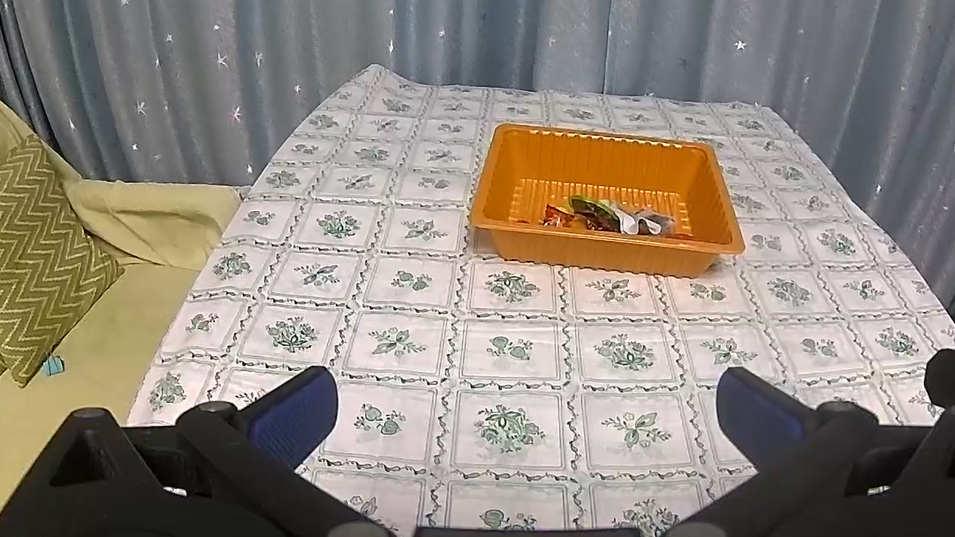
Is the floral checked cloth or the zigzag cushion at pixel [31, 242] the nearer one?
floral checked cloth
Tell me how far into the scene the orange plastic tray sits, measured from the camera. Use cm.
72.8
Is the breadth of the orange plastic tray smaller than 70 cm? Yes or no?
Yes.
